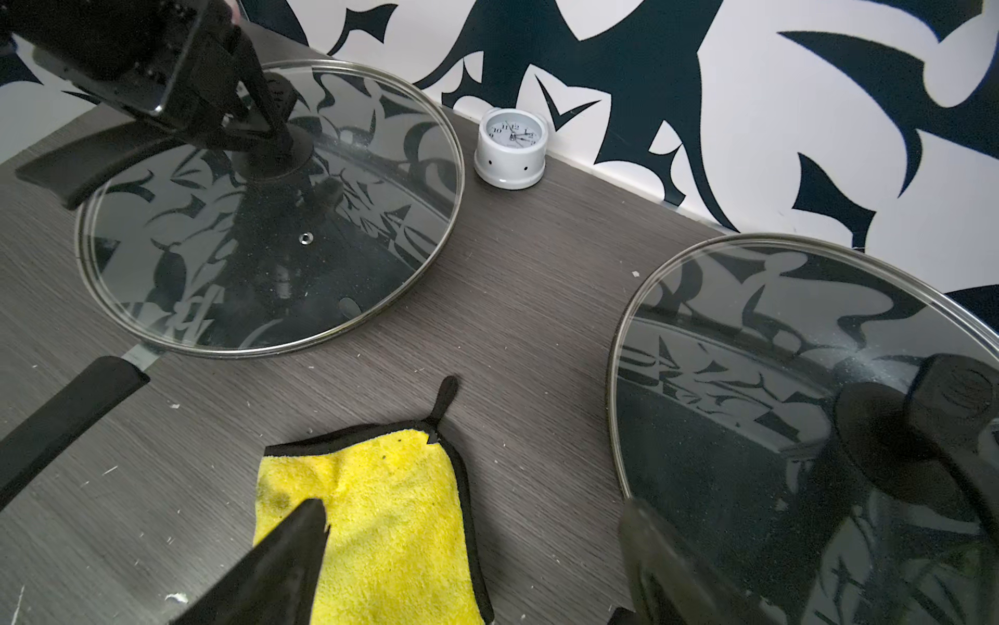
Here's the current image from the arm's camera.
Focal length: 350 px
In the gripper's camera frame: up or down to point at the small clock? Answer in JSON. -> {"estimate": "up"}
In the gripper's camera frame: up or down to point at the yellow cloth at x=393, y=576? Answer in JSON. -> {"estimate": "down"}
what's the forward distance to the yellow cloth from the fingertips along the tool axis
Measure in mm. Answer in JSON. -> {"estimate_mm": 69}
How far are the pincers' tips from the pot lid at x=234, y=267? Measure in mm. Answer in JSON. -> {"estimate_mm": 261}
Please estimate how far the small clock lies ahead of the gripper tips along its pointing axis. Measure in mm. Answer in JSON. -> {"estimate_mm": 397}
Is the yellow cloth located at the right of the gripper, in this picture? Answer in JSON. -> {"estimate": false}
Left or right of the gripper: the small clock? Answer in JSON. -> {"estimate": "right"}
